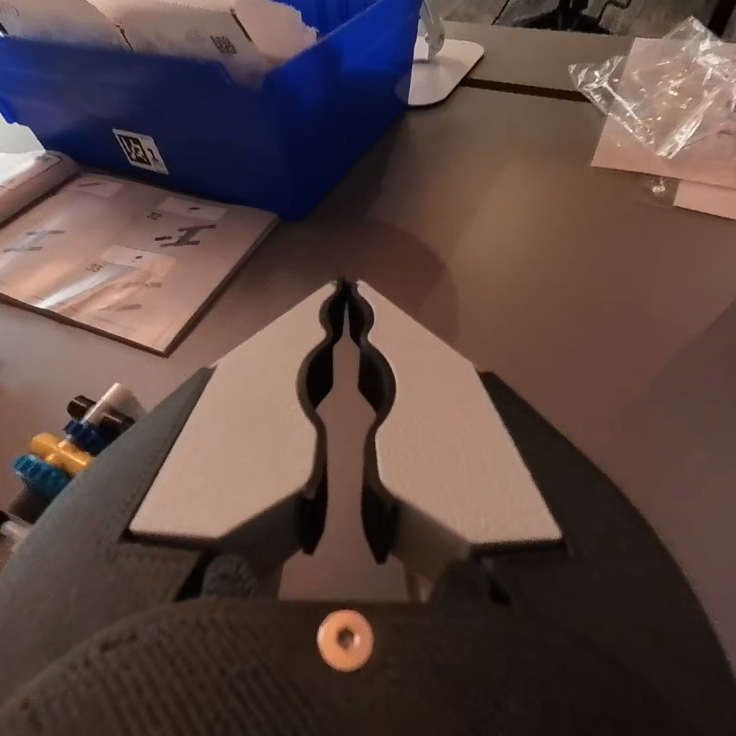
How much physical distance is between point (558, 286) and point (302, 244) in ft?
0.507

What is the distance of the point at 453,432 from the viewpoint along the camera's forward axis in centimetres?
8.3

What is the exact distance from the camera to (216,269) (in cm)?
26.9

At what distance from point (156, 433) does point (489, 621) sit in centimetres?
5.9

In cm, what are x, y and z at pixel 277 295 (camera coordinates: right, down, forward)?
(-5.3, -4.4, 26.1)

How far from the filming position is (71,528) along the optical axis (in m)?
0.066

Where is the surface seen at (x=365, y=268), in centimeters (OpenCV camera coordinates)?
(-0.2, -6.2, 27.1)

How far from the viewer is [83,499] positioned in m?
0.069

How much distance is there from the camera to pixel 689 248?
26.9cm

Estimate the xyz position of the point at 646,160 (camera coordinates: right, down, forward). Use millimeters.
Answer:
(199, -151, 324)

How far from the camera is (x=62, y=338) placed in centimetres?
24.7

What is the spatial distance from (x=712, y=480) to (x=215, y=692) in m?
0.206

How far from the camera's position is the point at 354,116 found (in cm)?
30.3

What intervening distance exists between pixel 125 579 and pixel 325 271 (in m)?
0.227

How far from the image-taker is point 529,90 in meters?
0.403

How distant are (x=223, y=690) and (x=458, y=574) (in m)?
0.030

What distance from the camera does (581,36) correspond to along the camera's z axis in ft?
1.565
